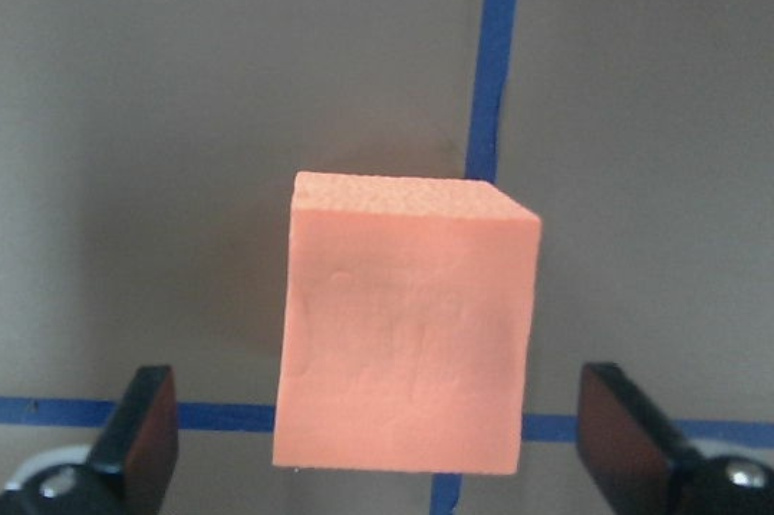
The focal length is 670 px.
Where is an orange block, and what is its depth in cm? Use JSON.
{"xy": [411, 293], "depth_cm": 15.9}
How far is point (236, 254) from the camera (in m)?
0.218
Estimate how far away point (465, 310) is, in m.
0.160
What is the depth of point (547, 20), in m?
0.204
